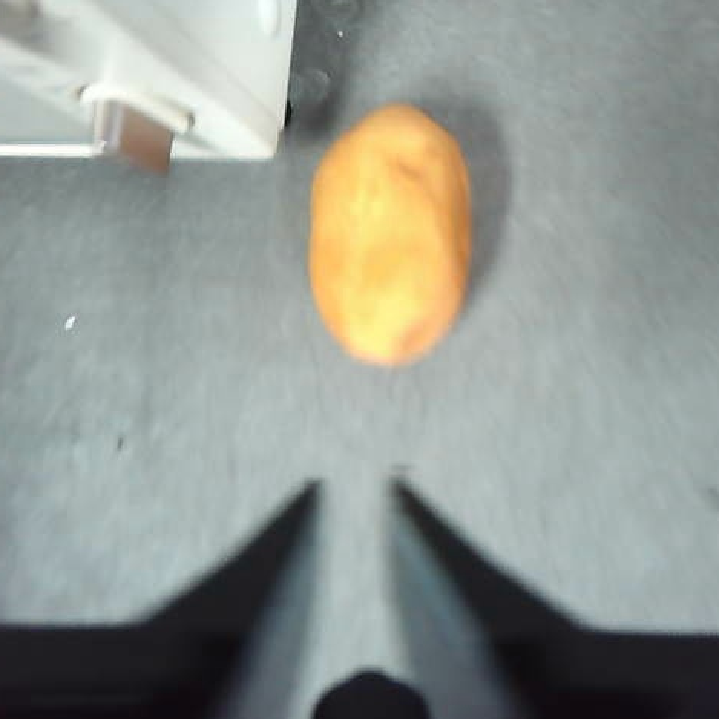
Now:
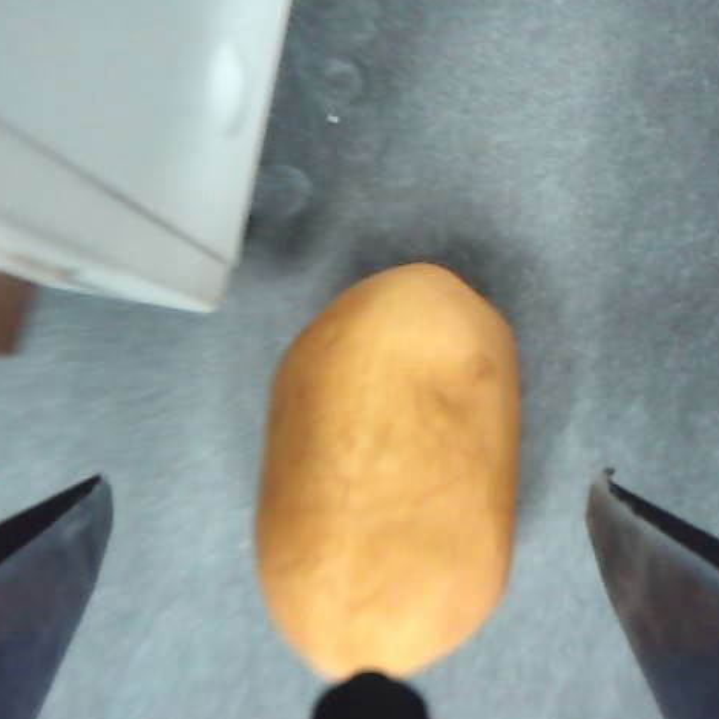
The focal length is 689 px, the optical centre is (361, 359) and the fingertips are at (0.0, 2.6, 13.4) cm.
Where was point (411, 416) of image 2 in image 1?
[387, 179]
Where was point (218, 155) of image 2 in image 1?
[267, 49]
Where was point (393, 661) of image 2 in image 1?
[390, 317]
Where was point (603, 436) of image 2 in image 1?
[530, 215]
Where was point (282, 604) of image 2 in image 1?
[330, 302]
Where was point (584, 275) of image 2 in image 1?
[512, 112]
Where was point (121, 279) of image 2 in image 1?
[220, 115]
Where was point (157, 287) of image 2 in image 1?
[240, 124]
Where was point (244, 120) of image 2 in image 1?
[281, 29]
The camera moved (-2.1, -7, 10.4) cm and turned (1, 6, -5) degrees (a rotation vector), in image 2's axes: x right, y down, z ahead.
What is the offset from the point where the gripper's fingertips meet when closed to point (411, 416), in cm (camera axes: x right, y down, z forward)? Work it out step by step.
In image 1: (387, 179)
Lens distortion: small
Corrected for the turn = (387, 179) rotated by (-1, -6, 5) degrees = (330, 192)
Parallax in y = 192 - 416 = -224 px
Pixels from centre = 192 - 359 = -167 px
Depth = (focal length × move down - pixels from centre × move ahead) / parallax = (689 × (-7) - (-167) × 10.4) / (-224) = (-4823 - (-1736.8)) / (-224) = -3086.2 / (-224) = 13.8 cm
Right of the camera = (x - centre x) × depth / focal length = (411 - 361) × 13.8 / 689 = 1.0 cm
Down from the camera = (y - centre y) × depth / focal length = (416 - 359) × 13.8 / 689 = 1.1 cm
Offset = (right, down, depth) - fingertips = (1.0, 1.1, 13.8) - (0.0, 2.6, 13.4) = (1.0, -1.5, 0.4) cm
Between the fingers? maybe
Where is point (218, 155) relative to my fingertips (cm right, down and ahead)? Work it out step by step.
In image 1: (267, 49)
Lens distortion: small
Corrected for the turn = (267, 49) rotated by (-1, -6, 5) degrees = (221, 48)
Parallax in y = 48 - 155 = -107 px
Pixels from centre = 48 - 359 = -311 px
Depth = (focal length × move down - pixels from centre × move ahead) / parallax = (689 × (-7) - (-311) × 10.4) / (-107) = (-4823 - (-3234.4)) / (-107) = -1588.6 / (-107) = 14.8 cm
Right of the camera = (x - centre x) × depth / focal length = (218 - 361) × 14.8 / 689 = -3.1 cm
Down from the camera = (y - centre y) × depth / focal length = (155 - 359) × 14.8 / 689 = -4.4 cm
Offset = (right, down, depth) - fingertips = (-3.1, -4.4, 14.8) - (0.0, 2.6, 13.4) = (-3.1, -7.0, 1.4) cm
Between the fingers? no
